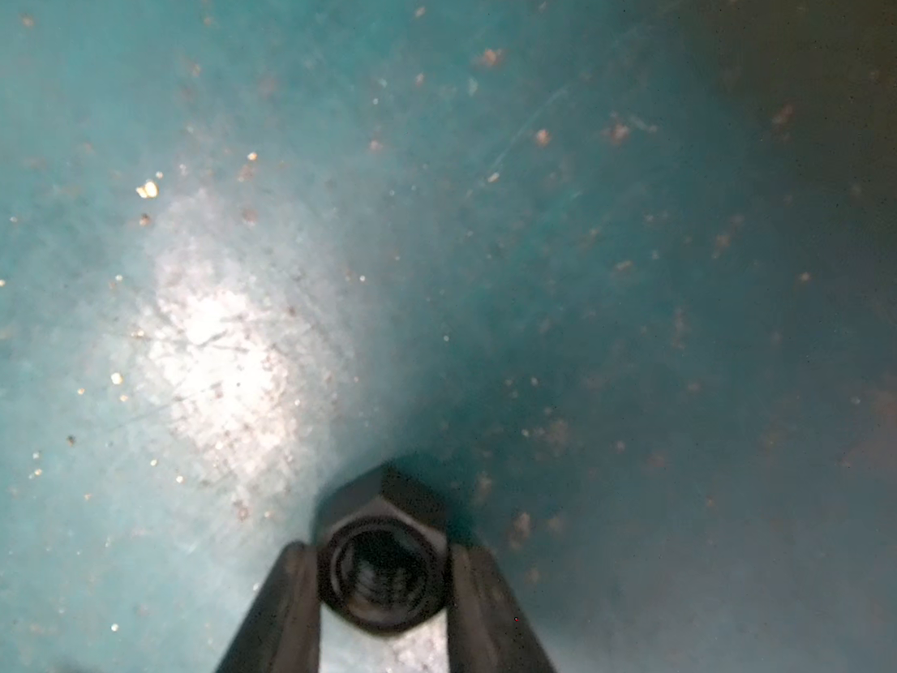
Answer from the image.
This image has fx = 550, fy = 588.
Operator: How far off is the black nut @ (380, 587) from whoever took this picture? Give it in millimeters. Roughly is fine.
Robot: 90
